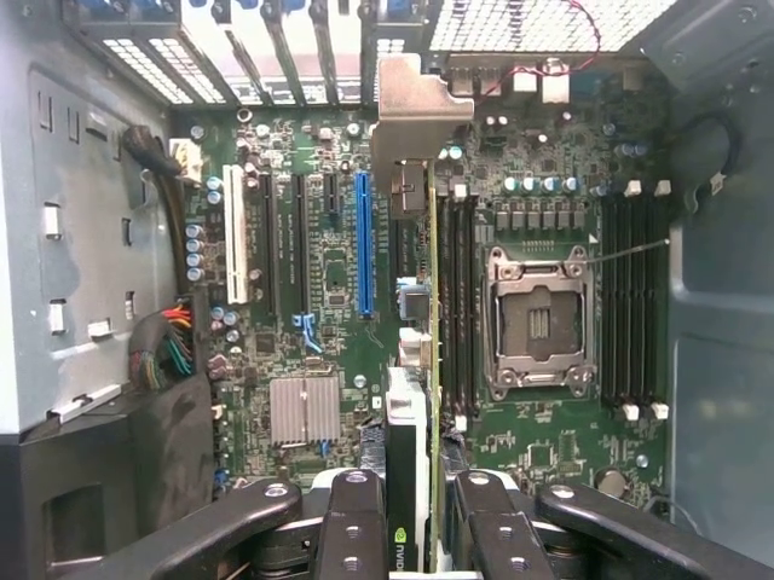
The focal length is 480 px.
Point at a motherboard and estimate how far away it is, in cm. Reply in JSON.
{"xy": [327, 290], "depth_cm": 31.3}
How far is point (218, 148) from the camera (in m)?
0.305
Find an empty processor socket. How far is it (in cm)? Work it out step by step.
Pixel: (538, 320)
Edges: (536, 262), (538, 386)
Size in the image = √((538 - 536)² + (386 - 262)²) = 124 px
Actual size ≈ 8.4 cm
Depth = focal length × actual size / size in the image = 480 × 8.4 / 124 = 32.5 cm
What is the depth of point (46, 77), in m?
0.187
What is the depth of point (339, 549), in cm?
7.7
